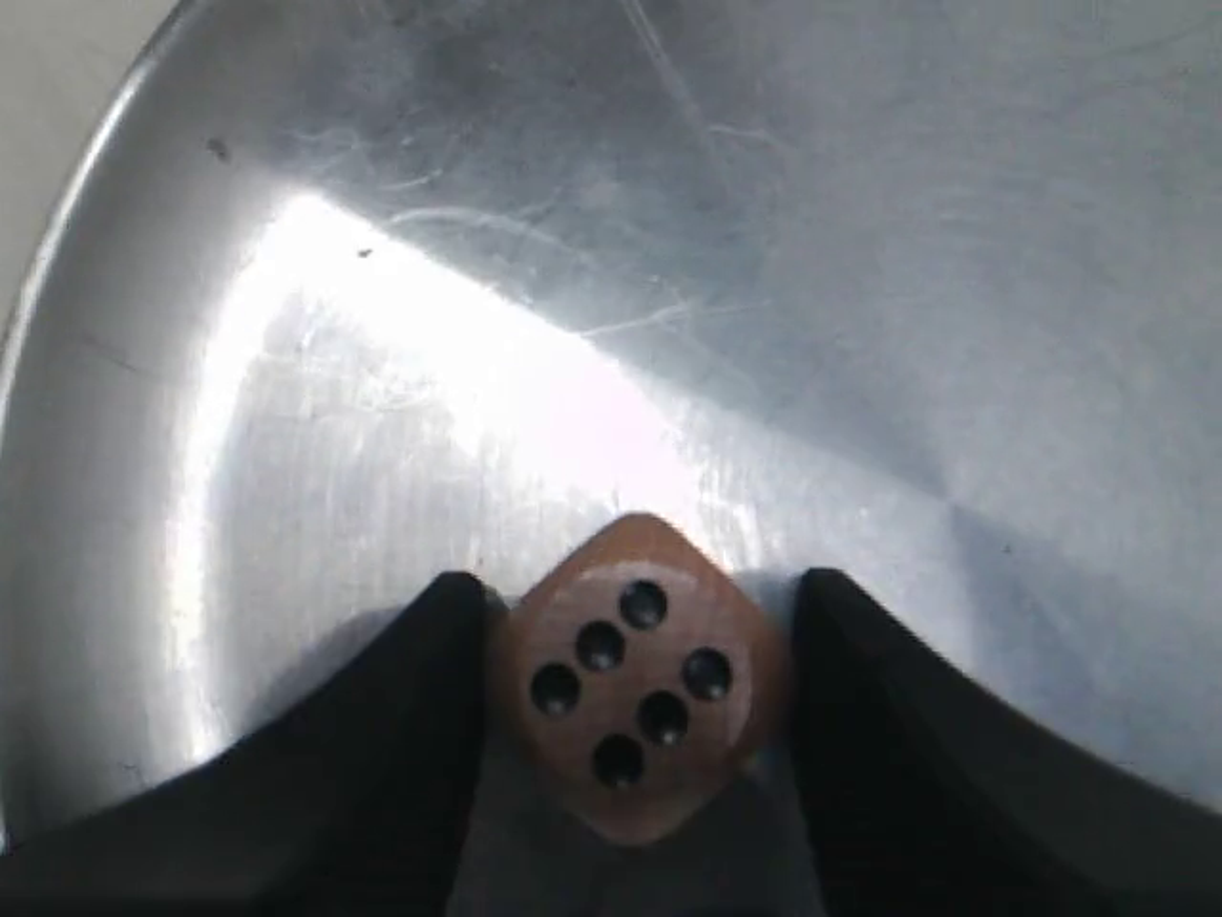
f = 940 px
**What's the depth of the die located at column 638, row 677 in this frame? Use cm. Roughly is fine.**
10

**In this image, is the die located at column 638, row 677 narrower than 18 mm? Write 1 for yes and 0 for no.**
0

